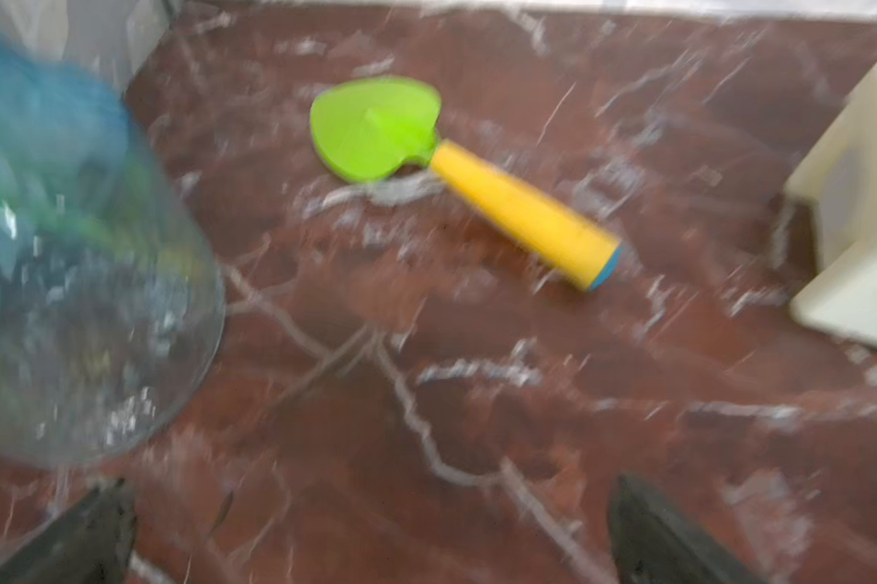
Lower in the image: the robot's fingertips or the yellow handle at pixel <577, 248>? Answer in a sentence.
The robot's fingertips are lower in the image.
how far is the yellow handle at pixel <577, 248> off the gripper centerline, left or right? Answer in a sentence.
Lining my fingers up with the yellow handle at pixel <577, 248> takes a sideways move of 9.7 cm to the right.
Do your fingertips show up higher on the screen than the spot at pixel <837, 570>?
Yes.
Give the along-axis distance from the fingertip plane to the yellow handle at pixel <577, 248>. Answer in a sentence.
Along where the gripper points, the separation between its tips and the yellow handle at pixel <577, 248> is 13.3 cm.
